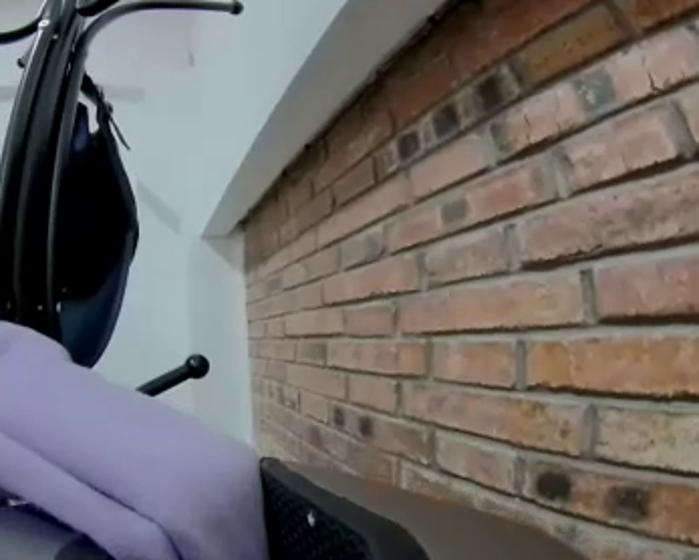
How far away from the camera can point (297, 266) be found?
2.254 feet

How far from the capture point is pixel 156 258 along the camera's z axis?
93.1cm

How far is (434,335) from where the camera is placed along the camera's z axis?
0.39 m

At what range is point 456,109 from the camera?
1.200 feet

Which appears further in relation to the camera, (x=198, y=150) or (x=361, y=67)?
(x=198, y=150)

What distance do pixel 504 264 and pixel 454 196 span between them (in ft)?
0.34

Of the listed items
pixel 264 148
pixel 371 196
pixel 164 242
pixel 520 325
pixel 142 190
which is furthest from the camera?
pixel 164 242

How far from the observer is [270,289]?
0.80 m

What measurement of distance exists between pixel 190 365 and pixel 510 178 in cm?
35.8

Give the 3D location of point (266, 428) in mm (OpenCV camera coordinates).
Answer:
(-219, 428, 791)

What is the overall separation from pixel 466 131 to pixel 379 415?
399mm

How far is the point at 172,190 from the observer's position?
3.070 ft

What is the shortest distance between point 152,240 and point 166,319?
0.30m

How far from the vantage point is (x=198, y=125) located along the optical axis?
98.3cm

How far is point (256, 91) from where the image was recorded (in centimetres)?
50.5

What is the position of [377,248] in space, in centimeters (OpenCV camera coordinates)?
(4.3, -4.7, 48.1)

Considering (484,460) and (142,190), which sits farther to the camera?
(142,190)

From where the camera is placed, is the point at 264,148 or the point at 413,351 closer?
the point at 413,351

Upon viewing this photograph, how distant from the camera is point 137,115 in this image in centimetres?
93.8

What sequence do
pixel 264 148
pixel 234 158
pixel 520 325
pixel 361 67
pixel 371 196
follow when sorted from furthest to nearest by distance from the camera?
pixel 234 158 > pixel 264 148 > pixel 371 196 > pixel 361 67 > pixel 520 325

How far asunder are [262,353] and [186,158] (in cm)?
79.0

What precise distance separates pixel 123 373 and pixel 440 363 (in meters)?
0.96

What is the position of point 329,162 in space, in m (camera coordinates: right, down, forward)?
(-0.031, -0.227, 0.583)
